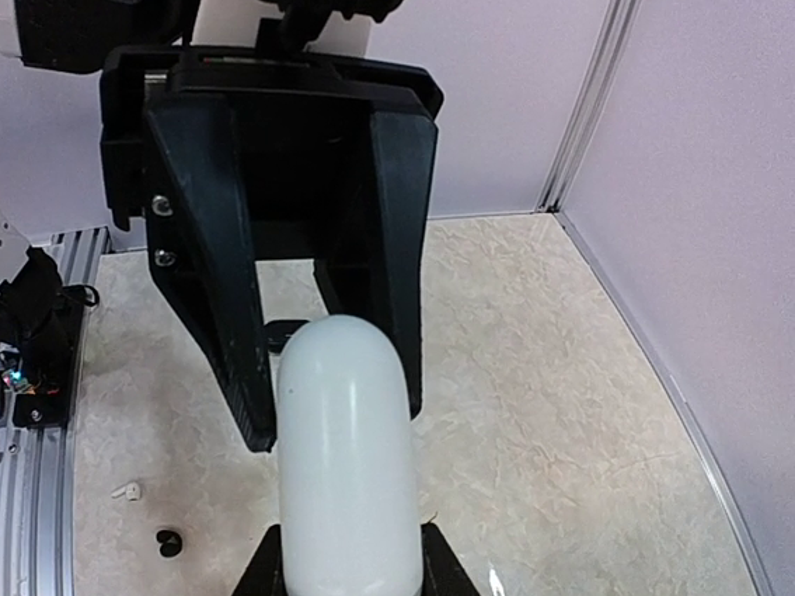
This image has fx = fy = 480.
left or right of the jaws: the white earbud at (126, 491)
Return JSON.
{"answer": "left"}

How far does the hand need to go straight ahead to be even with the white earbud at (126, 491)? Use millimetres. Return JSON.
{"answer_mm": 226}

